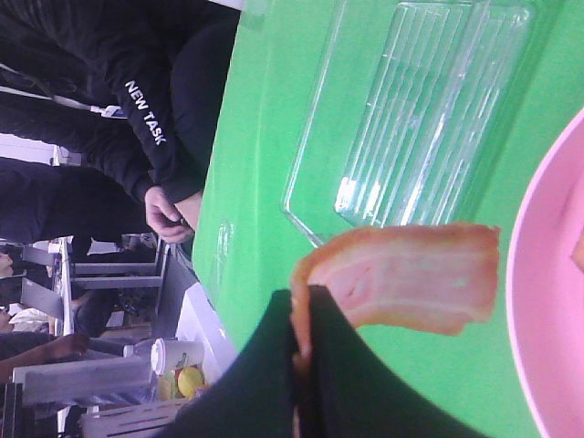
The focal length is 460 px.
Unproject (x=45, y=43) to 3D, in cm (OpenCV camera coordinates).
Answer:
(-42.3, -27.4, 79.1)

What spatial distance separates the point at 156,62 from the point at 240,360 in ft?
2.56

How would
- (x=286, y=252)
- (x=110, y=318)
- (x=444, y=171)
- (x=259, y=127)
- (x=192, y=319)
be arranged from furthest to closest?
(x=110, y=318)
(x=192, y=319)
(x=259, y=127)
(x=286, y=252)
(x=444, y=171)

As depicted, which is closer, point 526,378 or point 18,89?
point 526,378

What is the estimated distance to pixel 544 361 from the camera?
20.1 centimetres

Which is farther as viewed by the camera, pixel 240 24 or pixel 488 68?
pixel 240 24

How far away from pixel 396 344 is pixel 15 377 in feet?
4.26

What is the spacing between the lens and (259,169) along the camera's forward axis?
532 mm

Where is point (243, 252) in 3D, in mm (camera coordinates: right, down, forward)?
(-59, 60, 552)

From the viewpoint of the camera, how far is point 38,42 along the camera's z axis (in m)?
0.79

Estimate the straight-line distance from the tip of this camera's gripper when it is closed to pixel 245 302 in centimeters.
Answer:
42.6

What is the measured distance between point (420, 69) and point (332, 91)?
0.09m

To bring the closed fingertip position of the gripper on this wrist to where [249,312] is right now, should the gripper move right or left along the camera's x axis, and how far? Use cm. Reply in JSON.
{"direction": "left", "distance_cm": 4.9}

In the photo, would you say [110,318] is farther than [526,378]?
Yes

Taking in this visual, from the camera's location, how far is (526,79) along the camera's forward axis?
252 millimetres

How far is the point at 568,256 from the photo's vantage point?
0.20m

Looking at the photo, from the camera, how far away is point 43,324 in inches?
119.23

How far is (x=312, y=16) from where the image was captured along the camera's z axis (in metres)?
0.46

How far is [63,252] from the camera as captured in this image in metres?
3.03

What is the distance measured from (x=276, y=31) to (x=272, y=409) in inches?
20.09

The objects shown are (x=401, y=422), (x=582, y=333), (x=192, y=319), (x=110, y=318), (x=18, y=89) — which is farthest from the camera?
(x=110, y=318)

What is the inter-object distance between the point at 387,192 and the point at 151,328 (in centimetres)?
360.0

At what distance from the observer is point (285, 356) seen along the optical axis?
8.4cm

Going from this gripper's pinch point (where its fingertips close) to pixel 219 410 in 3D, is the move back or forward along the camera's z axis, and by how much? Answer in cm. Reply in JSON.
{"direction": "back", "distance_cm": 5.2}

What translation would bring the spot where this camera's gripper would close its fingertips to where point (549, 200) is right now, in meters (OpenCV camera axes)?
(0.116, -0.033, 0.087)

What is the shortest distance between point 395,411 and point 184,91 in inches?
28.07

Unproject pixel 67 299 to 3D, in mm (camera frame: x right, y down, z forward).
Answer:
(-1269, 548, 2608)
